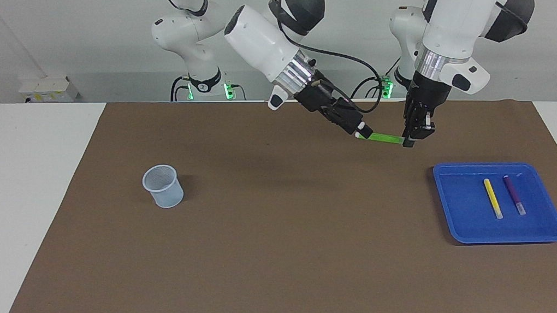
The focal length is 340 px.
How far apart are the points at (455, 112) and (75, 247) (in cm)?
127.2
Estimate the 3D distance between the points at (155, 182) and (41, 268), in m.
0.34
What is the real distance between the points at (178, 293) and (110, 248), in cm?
23.8
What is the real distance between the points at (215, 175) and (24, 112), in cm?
75.1
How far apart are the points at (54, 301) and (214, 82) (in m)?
0.85
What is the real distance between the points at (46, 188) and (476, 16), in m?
1.20
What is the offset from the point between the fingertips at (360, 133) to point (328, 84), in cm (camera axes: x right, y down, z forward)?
-7.4, -8.9, -6.9
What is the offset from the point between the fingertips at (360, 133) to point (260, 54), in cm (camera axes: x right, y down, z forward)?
-20.2, -13.4, -11.6
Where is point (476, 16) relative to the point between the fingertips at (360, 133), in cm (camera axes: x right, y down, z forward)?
14.7, -15.8, -21.7
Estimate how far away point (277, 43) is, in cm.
61.6
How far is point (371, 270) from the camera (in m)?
0.89
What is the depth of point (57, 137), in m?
1.12
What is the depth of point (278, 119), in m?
1.19
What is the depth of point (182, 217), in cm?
96.4
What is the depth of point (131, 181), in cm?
102.6
